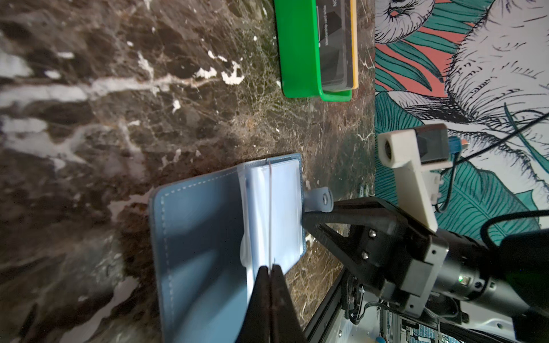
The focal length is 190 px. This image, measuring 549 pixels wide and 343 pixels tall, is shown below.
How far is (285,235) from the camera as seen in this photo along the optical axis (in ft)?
0.55

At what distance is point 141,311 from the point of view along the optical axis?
92 millimetres

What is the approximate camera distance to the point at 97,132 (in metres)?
0.08

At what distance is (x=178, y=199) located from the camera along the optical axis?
9.8cm

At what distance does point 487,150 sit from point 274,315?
2.282ft

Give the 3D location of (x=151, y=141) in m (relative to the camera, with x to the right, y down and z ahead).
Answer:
(-0.057, -0.011, 0.094)

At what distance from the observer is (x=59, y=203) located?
0.07m

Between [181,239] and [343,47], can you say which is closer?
[181,239]

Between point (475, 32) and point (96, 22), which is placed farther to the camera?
point (475, 32)

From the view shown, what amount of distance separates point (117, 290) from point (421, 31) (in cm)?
79.7

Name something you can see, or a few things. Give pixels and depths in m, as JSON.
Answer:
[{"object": "table", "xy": [89, 119], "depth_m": 0.076}, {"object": "open card holder", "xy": [202, 226], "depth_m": 0.108}]

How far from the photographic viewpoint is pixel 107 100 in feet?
0.27

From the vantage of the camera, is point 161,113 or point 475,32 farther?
point 475,32

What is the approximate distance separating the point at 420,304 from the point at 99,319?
0.683 feet

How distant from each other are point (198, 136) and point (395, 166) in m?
0.17

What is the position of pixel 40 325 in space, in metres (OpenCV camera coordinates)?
(-0.080, 0.053, 0.067)

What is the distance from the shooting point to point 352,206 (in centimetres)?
20.2

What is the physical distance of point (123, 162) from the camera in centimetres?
8.5
